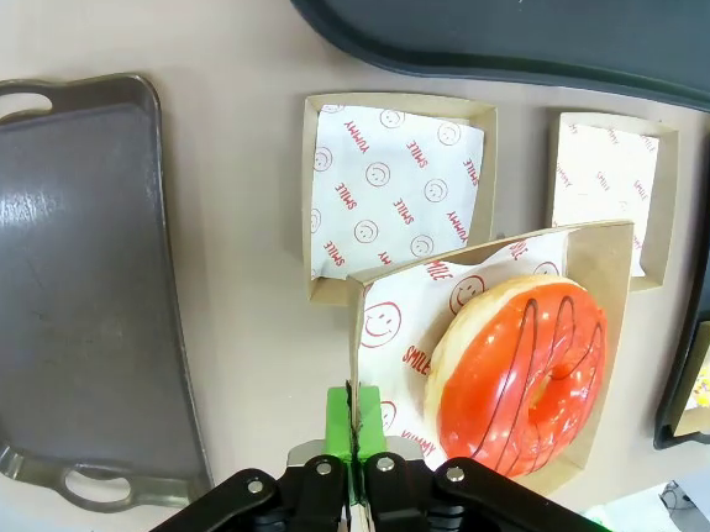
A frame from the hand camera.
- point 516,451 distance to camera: 6 in.
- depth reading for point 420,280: 6 in.
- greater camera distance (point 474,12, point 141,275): Point 141,275.
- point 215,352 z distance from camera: 14 in.
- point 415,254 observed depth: 13 in.
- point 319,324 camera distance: 14 in.
